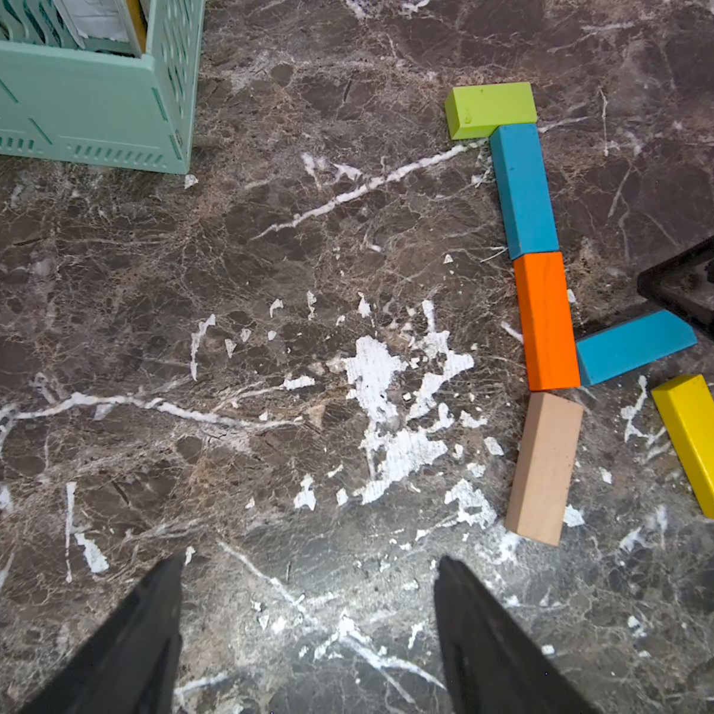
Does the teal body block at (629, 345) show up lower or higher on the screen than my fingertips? higher
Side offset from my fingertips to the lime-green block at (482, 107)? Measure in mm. right by 125
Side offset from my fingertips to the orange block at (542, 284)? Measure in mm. right by 162
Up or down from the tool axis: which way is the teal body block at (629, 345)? down
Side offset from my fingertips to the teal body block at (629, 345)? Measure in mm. right by 224
